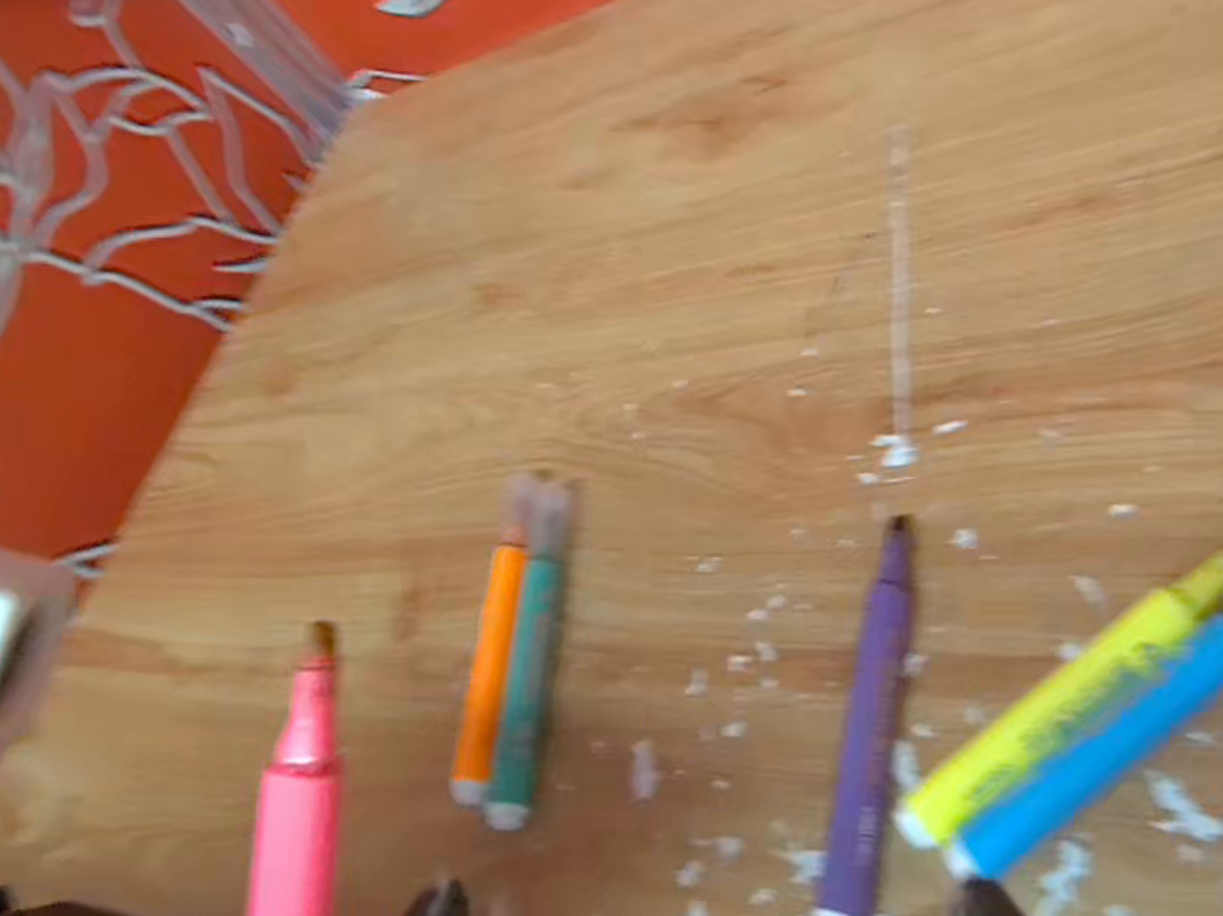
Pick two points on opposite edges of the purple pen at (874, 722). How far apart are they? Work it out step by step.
Physical size: about 11.8 cm
Endpoints: (843, 915), (908, 517)
Apparent size = sqrt((908 - 843)^2 + (915 - 517)^2) = 403 px
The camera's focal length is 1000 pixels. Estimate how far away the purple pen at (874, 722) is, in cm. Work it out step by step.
Distance = focal length * physical size / apparent size = 1000 * 11.8 / 403 = 29.3 cm
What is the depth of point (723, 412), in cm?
42.8
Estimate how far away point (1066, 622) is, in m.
0.302
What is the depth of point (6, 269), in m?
0.679
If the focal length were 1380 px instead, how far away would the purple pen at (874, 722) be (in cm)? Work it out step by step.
Distance = focal length * physical size / apparent size = 1380 * 11.8 / 403 = 40.4 cm
